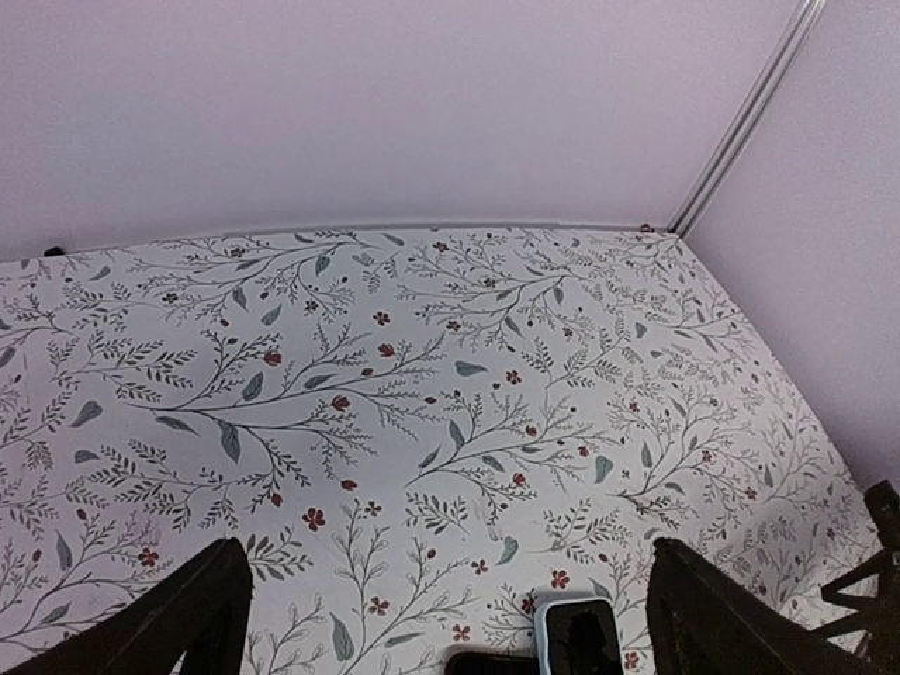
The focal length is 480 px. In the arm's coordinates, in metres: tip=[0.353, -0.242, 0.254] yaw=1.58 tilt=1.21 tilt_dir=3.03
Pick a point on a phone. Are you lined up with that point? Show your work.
Phone: pixel (577, 633)
Going straight down, the gripper lands at: (340, 650)
Error right in the image ≈ 0.167 m
Error up in the image ≈ 0.013 m
Image right, in the arm's axes = (cos(yaw), sin(yaw)) = (cos(1.58), sin(1.58)) = (-0.009, 1.000)
Image up, in the arm's axes = (-sin(yaw), cos(yaw)) = (-1.000, -0.009)
Move = error right × image right + error up × image up = 0.167 × (-0.009, 1.000) + 0.013 × (-1.000, -0.009) = (-0.015, 0.167) m
Goal = tip + move = (0.353, -0.242) + (-0.015, 0.167) = (0.338, -0.075) m
Distance to move = √((-0.015)² + 0.167²) = 0.168 m
Lined up (within 0.02 m)? 0.168 ≥ 0.02, so no
